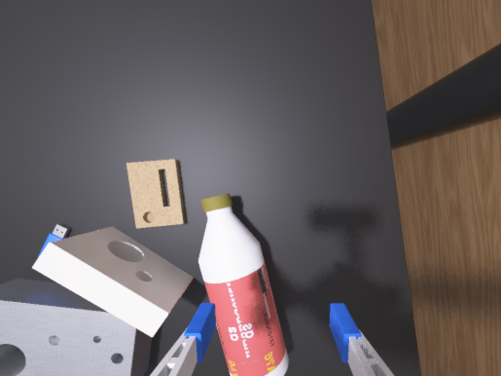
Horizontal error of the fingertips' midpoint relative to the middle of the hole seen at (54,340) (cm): 22.2
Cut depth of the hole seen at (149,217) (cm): 0.7
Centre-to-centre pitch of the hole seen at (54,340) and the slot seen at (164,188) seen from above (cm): 17.9
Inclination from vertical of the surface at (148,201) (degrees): 90
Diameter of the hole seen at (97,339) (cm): 0.8
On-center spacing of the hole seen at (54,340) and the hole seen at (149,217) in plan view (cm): 14.2
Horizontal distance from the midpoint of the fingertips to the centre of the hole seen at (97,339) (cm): 18.6
